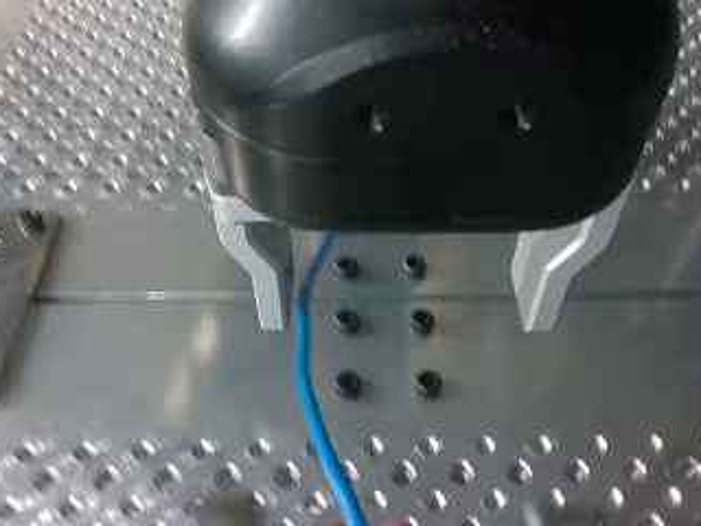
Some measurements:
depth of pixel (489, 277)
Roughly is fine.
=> 288 millimeters
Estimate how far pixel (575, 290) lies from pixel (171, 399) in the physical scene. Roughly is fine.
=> 171 millimeters
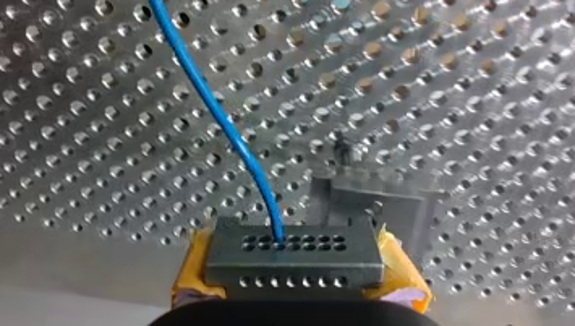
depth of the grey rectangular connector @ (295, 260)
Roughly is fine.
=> 112 millimeters
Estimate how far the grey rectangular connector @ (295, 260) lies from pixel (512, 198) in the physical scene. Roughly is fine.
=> 224 millimeters
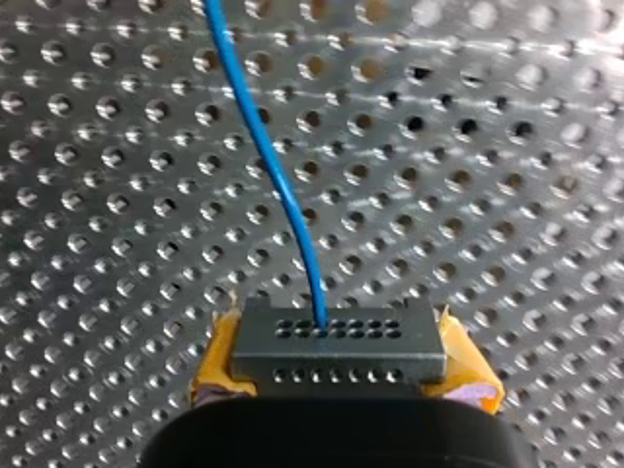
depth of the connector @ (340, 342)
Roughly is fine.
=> 115 millimeters
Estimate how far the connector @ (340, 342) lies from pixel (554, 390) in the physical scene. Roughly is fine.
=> 184 millimeters
